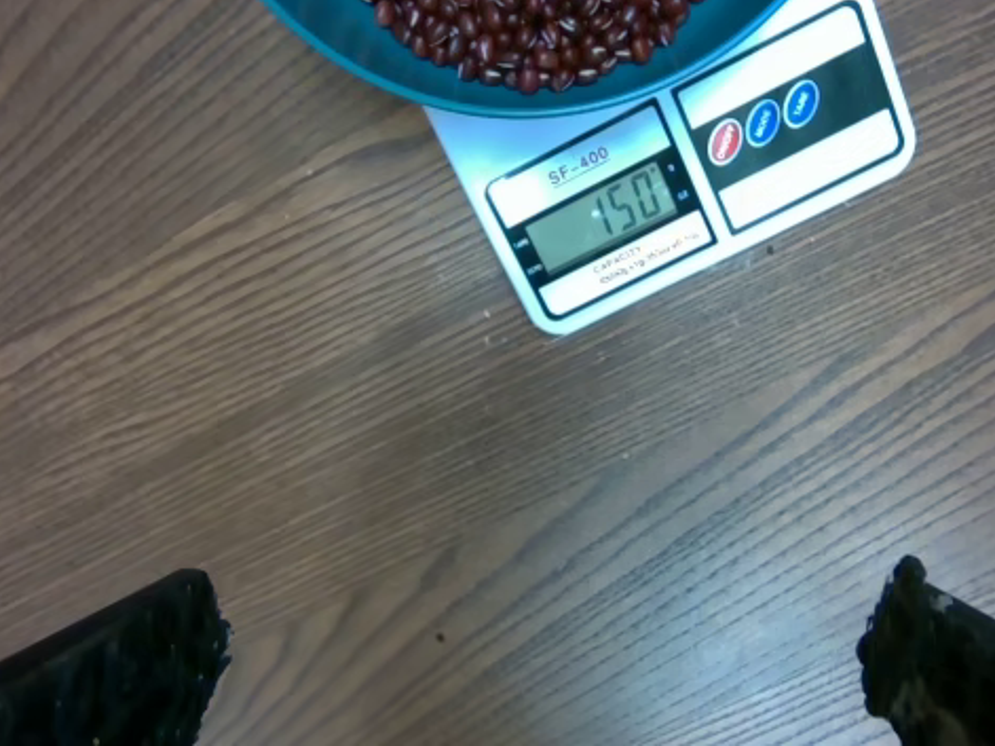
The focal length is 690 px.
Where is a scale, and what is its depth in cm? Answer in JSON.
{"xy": [624, 193], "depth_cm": 24.9}
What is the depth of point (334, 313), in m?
0.277
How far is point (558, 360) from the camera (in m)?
0.278
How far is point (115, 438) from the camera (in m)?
0.289
